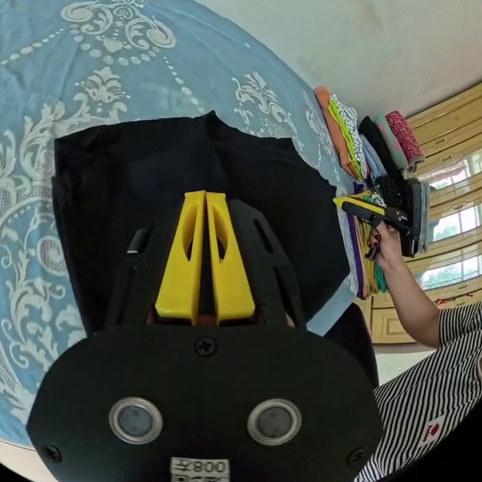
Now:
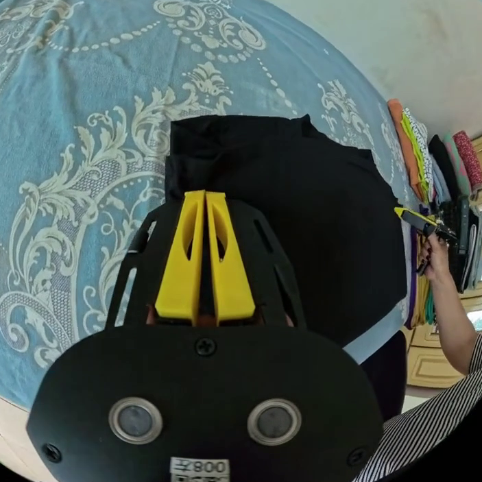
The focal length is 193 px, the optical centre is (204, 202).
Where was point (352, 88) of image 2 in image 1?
[273, 79]
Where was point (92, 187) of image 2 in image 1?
out of view
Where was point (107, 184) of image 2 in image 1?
[0, 215]
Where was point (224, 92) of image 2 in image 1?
[119, 97]
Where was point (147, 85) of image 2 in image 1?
[38, 102]
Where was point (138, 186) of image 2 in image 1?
[27, 214]
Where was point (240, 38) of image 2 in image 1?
[147, 37]
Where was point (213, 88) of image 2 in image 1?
[107, 94]
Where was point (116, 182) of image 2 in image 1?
[8, 212]
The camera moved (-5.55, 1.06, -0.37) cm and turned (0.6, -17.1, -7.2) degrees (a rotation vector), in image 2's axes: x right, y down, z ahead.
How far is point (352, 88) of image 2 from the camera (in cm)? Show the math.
Match in image 1: (273, 79)
Lens distortion: too large to triangulate
Depth ≈ 45.4 cm
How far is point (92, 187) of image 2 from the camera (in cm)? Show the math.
Match in image 1: out of view, so can't triangulate
Depth ≈ 17.1 cm
